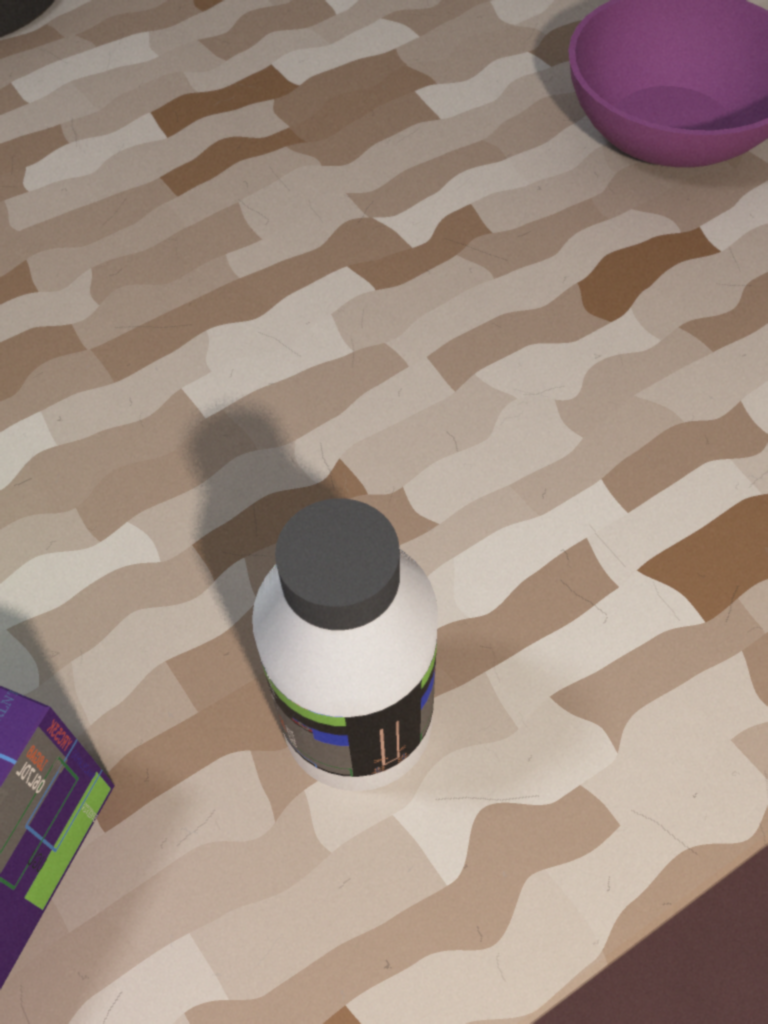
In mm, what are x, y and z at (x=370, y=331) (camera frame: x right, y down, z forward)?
(-6, -76, 429)

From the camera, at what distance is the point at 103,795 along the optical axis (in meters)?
0.322

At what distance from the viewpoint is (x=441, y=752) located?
332 millimetres

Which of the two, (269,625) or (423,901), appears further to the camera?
(423,901)

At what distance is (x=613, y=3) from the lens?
19.02 inches

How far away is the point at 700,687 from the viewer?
34.2 cm

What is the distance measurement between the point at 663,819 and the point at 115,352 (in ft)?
0.917

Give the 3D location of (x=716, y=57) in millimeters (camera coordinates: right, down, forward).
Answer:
(162, -222, 497)

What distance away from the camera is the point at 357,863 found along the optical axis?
0.314m

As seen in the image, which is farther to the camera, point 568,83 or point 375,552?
point 568,83

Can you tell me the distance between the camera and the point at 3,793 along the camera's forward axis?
0.854 ft

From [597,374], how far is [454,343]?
0.060m

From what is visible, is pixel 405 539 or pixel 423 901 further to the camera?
pixel 405 539

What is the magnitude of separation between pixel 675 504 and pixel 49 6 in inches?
17.22

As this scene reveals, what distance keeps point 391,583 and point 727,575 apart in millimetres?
171

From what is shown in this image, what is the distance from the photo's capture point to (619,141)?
0.456 m

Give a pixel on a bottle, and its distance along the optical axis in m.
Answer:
[348, 645], 0.252 m

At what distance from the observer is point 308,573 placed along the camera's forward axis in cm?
24.2
